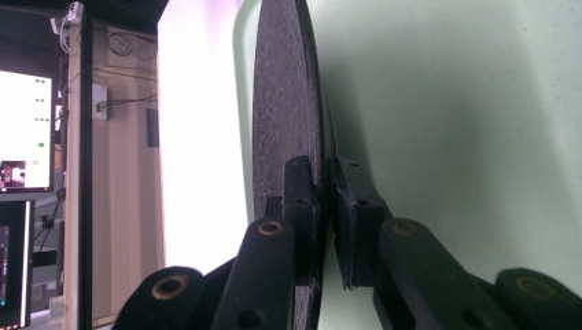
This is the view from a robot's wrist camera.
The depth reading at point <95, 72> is 58.3 inches.
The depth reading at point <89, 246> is 43.9 inches.
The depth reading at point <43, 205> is 63.3 inches.
